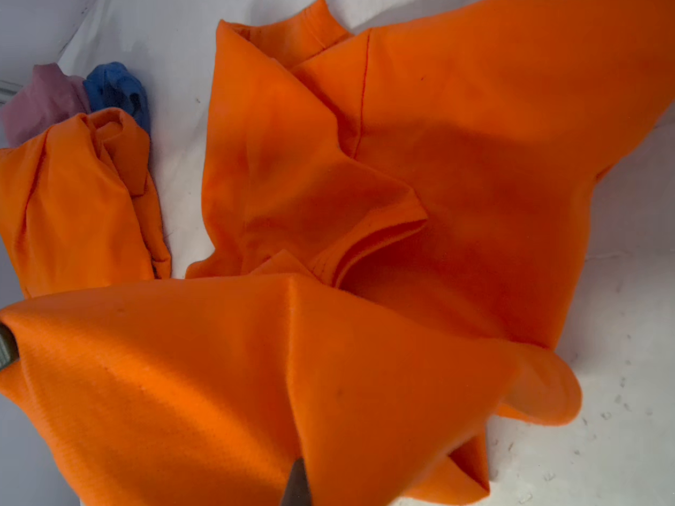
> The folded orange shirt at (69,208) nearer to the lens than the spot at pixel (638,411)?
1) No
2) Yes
1)
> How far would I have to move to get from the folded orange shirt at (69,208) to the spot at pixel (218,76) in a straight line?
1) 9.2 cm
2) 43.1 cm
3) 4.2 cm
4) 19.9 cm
4)
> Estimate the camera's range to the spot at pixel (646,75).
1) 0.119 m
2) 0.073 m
1)
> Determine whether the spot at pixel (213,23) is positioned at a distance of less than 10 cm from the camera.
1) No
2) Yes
1)
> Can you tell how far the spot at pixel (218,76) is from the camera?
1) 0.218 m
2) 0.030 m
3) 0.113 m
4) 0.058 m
1)
